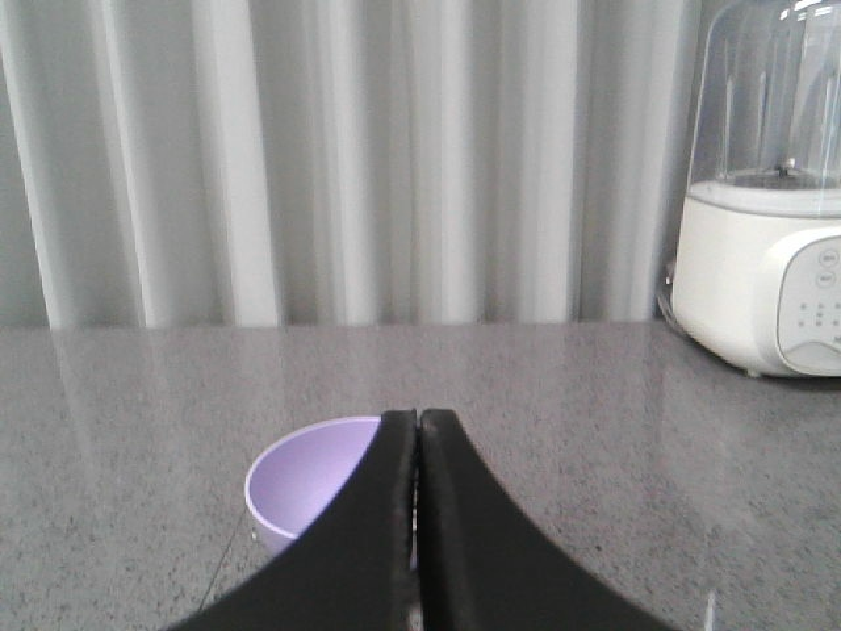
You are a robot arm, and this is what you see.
Relative to the jaws, the side-to-side position of the glossy lavender-purple plastic bowl is 7.7 cm to the left.
Only counting the approach direction, the glossy lavender-purple plastic bowl is forward of the fingertip plane by 26.3 cm.
For pointing at the glossy lavender-purple plastic bowl, the required shift in the wrist image is down.
